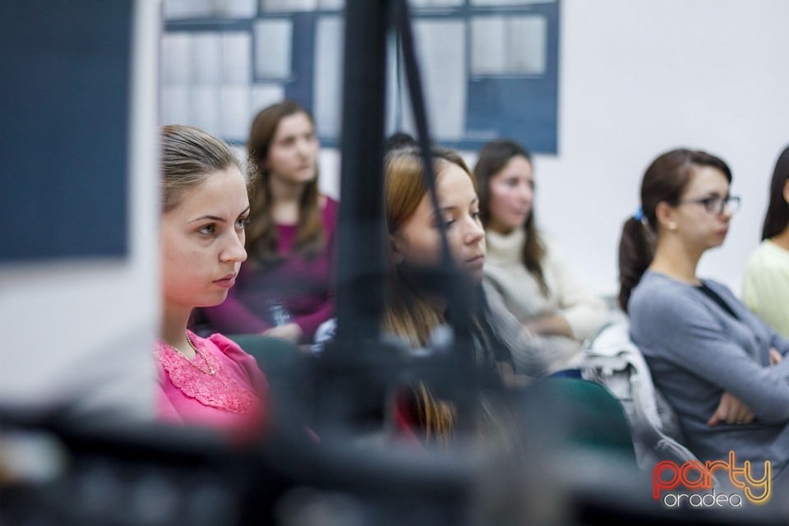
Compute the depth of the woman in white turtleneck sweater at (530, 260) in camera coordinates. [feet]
12.4
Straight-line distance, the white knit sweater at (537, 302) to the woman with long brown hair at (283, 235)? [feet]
2.9
